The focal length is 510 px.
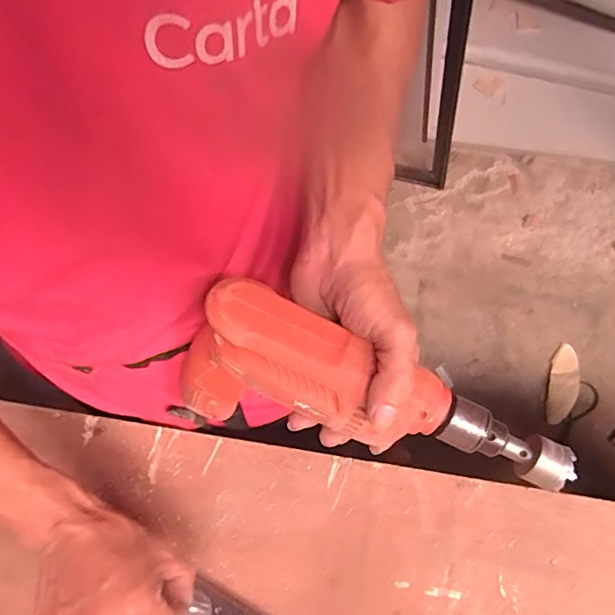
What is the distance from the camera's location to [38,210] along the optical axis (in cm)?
28.0

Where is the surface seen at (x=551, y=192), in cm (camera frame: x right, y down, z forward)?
(74.9, -33.6, 155.4)

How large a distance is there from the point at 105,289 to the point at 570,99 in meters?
1.784

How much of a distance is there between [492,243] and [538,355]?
1.231ft

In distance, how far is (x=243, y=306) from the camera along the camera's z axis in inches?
12.87

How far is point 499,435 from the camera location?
327 millimetres

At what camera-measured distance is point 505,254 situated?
147.5cm

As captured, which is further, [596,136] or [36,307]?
[596,136]

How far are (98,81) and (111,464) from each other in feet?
1.381

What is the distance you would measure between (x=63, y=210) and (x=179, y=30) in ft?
0.353

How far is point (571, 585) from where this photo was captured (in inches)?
16.11

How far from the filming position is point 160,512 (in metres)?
0.513

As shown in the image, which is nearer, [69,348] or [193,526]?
[69,348]

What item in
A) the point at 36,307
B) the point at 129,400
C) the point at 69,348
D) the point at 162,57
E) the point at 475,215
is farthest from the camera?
the point at 475,215

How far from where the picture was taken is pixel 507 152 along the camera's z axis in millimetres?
1577

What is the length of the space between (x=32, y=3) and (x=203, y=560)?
1.459ft

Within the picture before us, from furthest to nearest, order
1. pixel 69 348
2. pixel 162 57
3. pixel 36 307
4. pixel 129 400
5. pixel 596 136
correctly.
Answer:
pixel 596 136 > pixel 129 400 > pixel 69 348 > pixel 36 307 > pixel 162 57

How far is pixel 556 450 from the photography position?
32.6 centimetres

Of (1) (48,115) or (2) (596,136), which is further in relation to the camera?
(2) (596,136)

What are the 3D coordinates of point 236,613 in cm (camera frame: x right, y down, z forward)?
(-6.5, 28.4, 43.8)

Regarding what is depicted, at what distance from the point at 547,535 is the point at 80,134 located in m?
0.465

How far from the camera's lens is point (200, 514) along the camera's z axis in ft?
1.650

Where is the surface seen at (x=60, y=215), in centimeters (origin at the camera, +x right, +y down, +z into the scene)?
(-12.1, -4.2, 28.6)
